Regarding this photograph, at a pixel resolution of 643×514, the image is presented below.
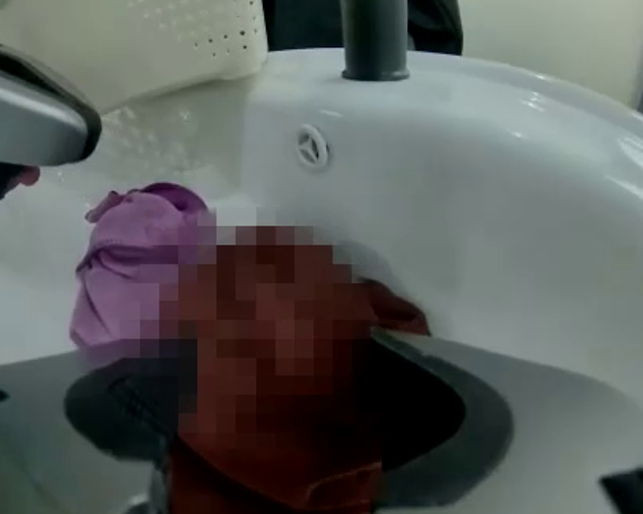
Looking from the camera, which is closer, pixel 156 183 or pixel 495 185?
pixel 495 185

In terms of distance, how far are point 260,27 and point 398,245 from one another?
0.180 meters

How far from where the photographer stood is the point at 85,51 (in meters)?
0.083

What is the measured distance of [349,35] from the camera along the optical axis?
110 mm

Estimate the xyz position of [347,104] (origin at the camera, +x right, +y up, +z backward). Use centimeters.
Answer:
(1.6, 8.0, -11.2)

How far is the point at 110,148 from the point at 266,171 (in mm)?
238

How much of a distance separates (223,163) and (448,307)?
230mm

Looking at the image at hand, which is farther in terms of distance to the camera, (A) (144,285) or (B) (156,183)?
(B) (156,183)

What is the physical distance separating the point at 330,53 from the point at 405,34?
0.101 meters

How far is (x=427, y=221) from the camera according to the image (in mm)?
106

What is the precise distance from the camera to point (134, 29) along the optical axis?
87 mm

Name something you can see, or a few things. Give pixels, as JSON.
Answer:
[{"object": "red towel", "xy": [280, 449]}]

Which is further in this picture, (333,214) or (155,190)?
(155,190)

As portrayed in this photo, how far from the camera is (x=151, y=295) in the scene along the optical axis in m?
0.139

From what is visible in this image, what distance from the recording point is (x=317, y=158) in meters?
0.134

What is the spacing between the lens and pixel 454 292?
10.9 centimetres

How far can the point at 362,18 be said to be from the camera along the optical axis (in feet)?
0.324

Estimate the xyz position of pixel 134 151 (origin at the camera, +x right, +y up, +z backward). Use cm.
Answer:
(-23.4, 12.7, -22.6)
